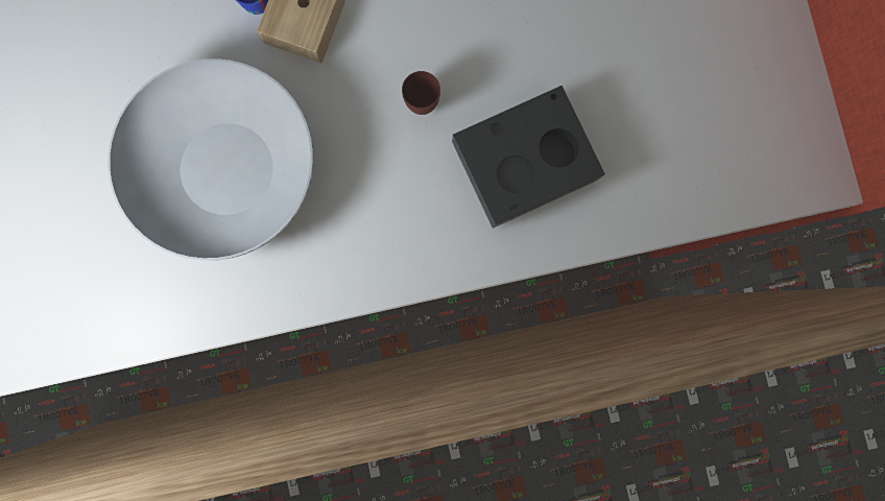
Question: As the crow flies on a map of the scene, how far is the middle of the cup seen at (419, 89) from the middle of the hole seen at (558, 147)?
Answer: 0.186 metres

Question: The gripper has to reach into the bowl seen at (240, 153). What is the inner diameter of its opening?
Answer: 0.242 metres

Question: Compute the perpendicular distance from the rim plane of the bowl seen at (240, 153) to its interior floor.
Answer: 0.062 metres

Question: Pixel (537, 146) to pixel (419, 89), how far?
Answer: 0.176 metres

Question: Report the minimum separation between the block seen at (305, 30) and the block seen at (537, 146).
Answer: 0.202 metres

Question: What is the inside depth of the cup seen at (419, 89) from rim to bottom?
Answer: 0.047 metres

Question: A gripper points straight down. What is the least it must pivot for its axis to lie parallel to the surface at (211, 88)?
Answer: 51 degrees

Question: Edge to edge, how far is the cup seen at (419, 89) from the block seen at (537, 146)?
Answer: 0.042 metres

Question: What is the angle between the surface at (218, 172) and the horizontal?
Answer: 0 degrees

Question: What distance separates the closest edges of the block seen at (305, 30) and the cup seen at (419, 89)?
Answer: 0.119 metres

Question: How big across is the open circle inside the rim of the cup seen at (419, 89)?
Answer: 0.046 metres

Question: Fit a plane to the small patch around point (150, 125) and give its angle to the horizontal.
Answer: 41 degrees

